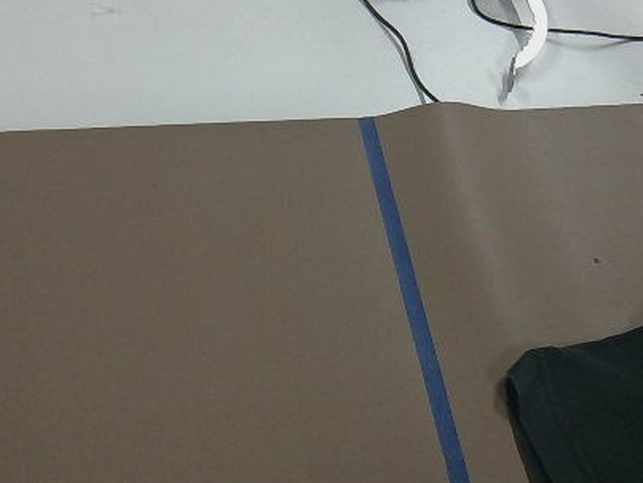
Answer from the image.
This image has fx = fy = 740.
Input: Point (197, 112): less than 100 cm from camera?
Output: Yes.
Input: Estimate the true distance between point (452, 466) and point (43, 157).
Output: 27.0 cm or so.
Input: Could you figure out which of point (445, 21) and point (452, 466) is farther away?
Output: Point (445, 21), it's more distant.
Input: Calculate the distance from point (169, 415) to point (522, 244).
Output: Close to 21.8 cm.
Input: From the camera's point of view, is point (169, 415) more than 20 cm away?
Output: Yes.
